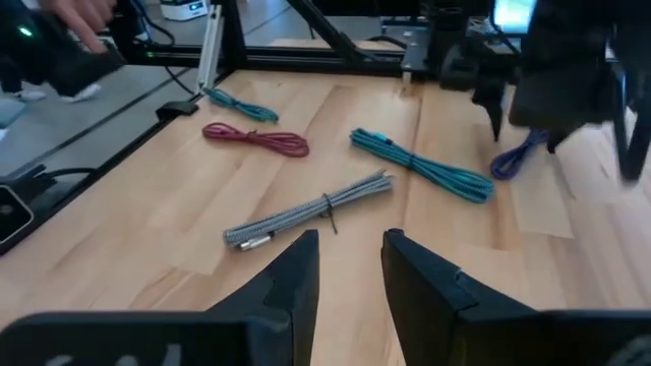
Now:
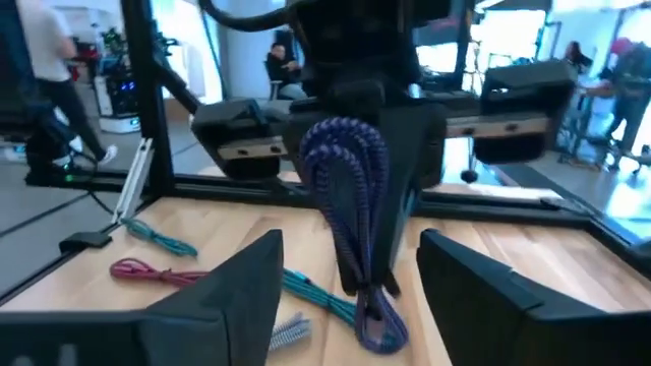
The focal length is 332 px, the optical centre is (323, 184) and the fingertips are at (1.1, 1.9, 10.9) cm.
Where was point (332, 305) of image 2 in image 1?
[414, 164]
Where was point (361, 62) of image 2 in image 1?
out of view
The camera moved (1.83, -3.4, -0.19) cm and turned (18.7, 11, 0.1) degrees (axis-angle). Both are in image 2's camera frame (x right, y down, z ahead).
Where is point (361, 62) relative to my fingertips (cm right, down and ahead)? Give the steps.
Match in image 1: out of view, so can't triangulate
Depth by eye ≈ 16.6 cm
Right of the camera = (x - centre x) * depth / focal length = (361 - 323) * 16.6 / 332 = 1.9 cm
Down from the camera = (y - centre y) * depth / focal length = (62 - 184) * 16.6 / 332 = -6.1 cm
Offset = (right, down, depth) - fingertips = (1.9, -6.1, 16.6) - (1.1, 1.9, 10.9) = (0.8, -8.0, 5.7) cm
Is that point where the fingertips would close? no
